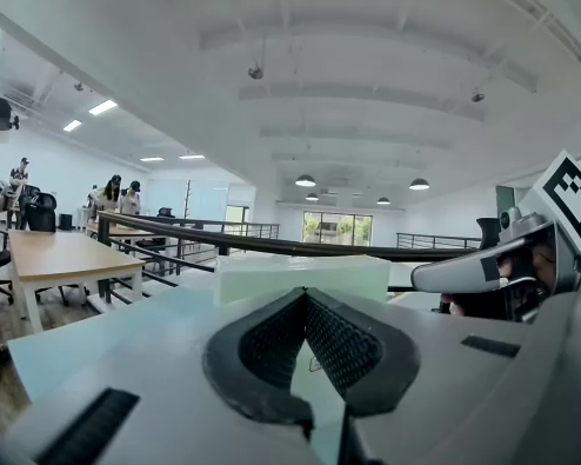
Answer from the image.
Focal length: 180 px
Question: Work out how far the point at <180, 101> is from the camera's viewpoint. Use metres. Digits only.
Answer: 1.91

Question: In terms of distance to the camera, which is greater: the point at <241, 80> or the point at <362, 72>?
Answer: point at <241, 80>

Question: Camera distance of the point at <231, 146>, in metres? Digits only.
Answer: 3.57

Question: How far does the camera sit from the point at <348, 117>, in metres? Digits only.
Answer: 3.50

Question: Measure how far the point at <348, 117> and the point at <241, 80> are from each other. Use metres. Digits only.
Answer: 2.54

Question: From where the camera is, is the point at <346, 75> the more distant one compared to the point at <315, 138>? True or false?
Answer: false

